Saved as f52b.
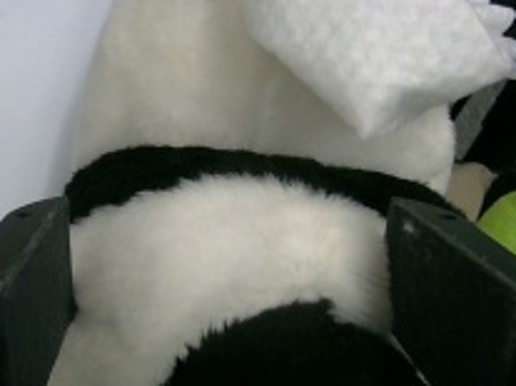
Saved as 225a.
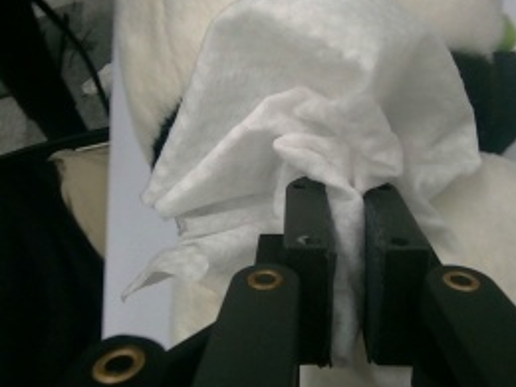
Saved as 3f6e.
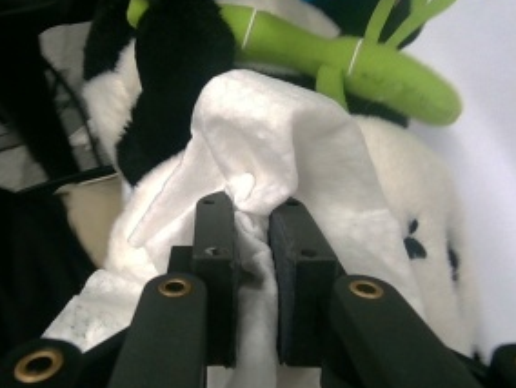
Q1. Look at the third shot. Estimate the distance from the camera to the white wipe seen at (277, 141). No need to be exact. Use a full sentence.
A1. From the look of it, the white wipe seen at (277, 141) is 4 inches from the camera.

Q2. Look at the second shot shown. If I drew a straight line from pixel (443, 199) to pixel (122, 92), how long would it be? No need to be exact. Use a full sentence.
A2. The direct distance between pixel (443, 199) and pixel (122, 92) works out to 9 inches.

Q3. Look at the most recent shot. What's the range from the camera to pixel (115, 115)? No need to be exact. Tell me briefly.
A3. Measured from the camera, pixel (115, 115) is 6 inches away.

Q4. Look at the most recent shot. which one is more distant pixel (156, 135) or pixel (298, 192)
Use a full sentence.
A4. As for pixel (156, 135) and pixel (298, 192), the farther away is pixel (156, 135).

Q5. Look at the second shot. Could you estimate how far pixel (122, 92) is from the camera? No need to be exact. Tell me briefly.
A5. The camera is separated from pixel (122, 92) by 11 inches.

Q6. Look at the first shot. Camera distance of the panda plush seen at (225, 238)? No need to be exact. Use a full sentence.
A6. From where the picture was taken, the panda plush seen at (225, 238) is about 5 inches away.

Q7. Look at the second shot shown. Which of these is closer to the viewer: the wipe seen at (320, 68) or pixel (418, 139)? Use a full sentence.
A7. Between the wipe seen at (320, 68) and pixel (418, 139), the lens is nearest to the wipe seen at (320, 68).

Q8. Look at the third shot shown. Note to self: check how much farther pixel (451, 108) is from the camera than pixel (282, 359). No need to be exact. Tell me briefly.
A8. Relative to pixel (282, 359), pixel (451, 108) is further back by 2 inches.

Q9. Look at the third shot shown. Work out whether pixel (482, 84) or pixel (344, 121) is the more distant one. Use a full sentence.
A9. Comparing pixel (344, 121) and pixel (482, 84), the more distant object is pixel (482, 84).

